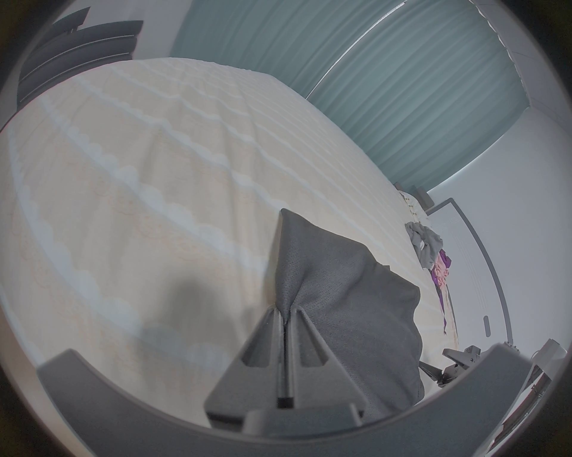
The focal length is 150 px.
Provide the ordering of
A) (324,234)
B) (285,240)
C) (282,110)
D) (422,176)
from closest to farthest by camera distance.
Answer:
1. (285,240)
2. (324,234)
3. (282,110)
4. (422,176)

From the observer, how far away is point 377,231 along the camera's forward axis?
0.320 metres

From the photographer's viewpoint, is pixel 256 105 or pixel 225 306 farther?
pixel 256 105

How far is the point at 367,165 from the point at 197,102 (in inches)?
33.21

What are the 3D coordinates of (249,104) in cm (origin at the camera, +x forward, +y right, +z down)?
(27.6, -7.5, -27.1)

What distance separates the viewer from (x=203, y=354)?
0.068 metres

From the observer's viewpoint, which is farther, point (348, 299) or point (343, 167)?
point (343, 167)

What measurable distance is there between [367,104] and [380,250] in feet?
4.814

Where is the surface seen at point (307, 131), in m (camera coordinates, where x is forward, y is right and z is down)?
(0.392, 0.064, -0.275)

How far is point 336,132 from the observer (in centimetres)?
74.1

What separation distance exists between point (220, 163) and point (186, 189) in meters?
0.051

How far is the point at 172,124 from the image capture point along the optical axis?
13.0 centimetres

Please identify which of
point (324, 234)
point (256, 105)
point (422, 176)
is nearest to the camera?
point (324, 234)

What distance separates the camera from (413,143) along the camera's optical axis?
112.6 centimetres

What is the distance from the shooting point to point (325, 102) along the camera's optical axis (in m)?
1.115

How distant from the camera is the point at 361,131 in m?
1.220

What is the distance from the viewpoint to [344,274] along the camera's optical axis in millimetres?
149

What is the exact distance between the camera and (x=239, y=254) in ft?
0.372

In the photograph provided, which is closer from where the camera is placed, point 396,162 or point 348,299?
point 348,299

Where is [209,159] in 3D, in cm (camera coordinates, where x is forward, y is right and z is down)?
(13.8, -7.5, -6.9)

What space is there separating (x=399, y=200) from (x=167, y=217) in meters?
1.273

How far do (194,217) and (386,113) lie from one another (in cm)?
170.4

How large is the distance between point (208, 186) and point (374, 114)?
1637mm
